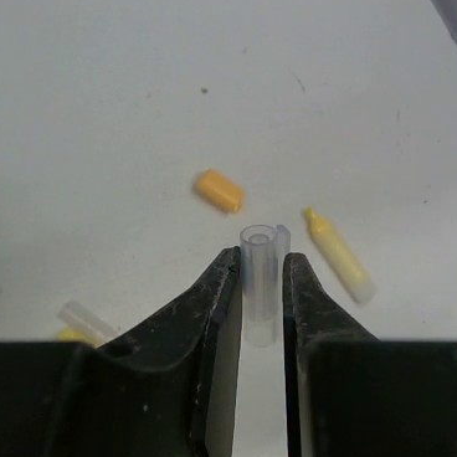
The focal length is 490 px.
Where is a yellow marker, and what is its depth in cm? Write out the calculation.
Pixel: (332, 246)
Endpoints: (307, 210), (369, 298)
Apparent span = √((369 − 307)² + (298 − 210)²) = 108 px
Physical span ≈ 10.3 cm
Distance = focal length × physical span / apparent span = 490 × 10.3 / 108 = 46.7 cm
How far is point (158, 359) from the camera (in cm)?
6.9
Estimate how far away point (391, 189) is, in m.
0.531
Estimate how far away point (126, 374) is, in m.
0.042
